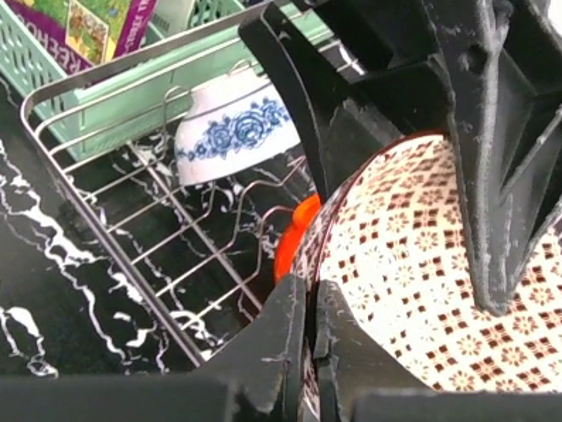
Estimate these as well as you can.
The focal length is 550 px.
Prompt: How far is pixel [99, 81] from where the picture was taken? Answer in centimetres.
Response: 39.4cm

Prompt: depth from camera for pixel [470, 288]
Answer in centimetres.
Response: 18.8cm

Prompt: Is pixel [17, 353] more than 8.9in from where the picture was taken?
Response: yes

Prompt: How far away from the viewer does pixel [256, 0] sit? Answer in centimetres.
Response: 51.7cm

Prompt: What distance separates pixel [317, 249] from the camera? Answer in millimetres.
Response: 150mm

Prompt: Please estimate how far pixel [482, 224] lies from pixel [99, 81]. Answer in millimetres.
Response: 311mm

